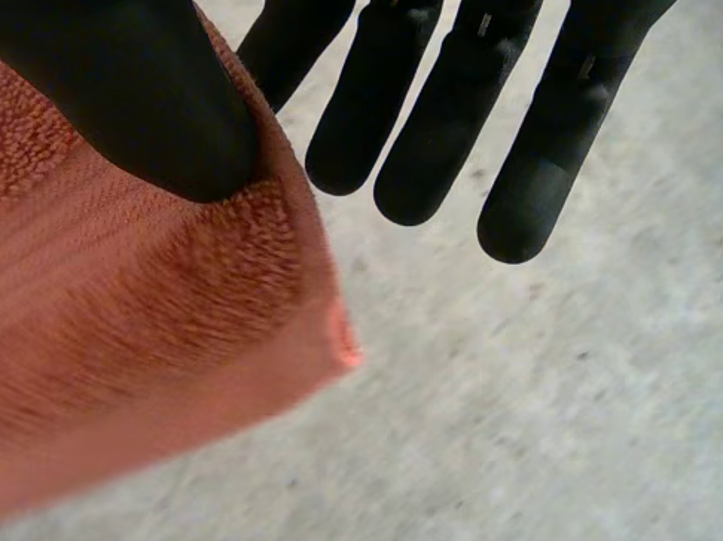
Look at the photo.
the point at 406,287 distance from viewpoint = 0.605 m
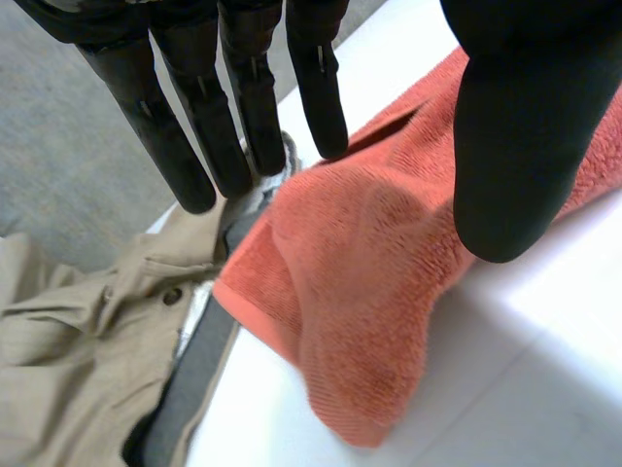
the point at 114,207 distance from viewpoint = 0.577 m
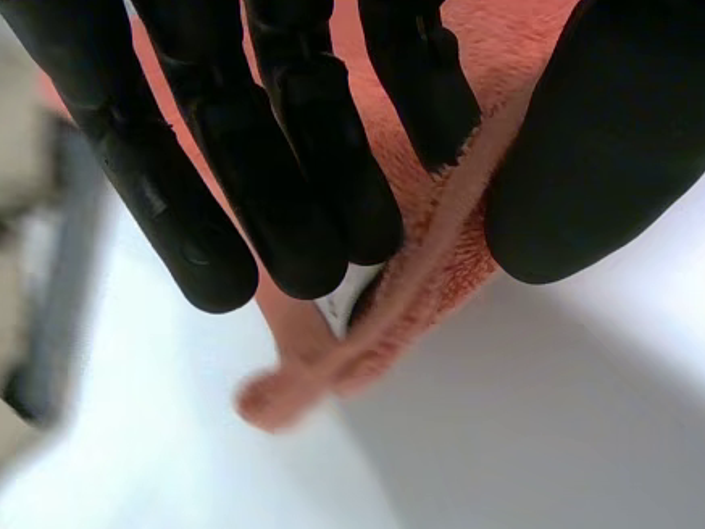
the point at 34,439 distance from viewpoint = 0.336 m
